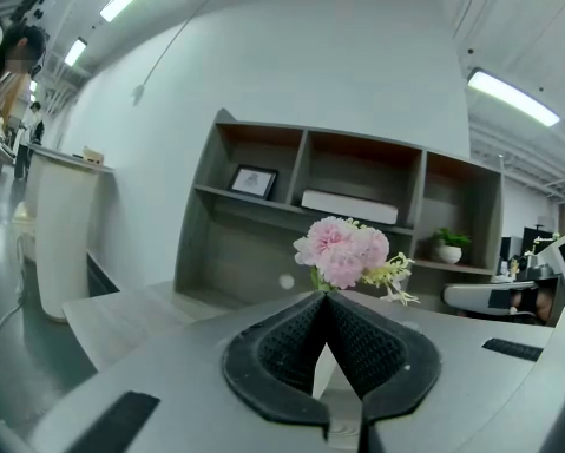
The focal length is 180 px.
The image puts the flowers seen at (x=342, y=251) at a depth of 17.1 centimetres.
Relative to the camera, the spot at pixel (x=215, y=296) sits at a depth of 59.1 centimetres.
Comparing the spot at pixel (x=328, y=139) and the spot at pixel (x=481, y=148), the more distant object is the spot at pixel (x=481, y=148).
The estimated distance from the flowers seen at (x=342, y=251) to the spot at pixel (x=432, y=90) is 76.0 centimetres.
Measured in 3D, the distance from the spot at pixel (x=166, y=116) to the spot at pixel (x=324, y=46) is 85.9 centimetres.
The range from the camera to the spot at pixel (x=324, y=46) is 53.4 centimetres.
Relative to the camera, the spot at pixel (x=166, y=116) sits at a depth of 79.0 centimetres.
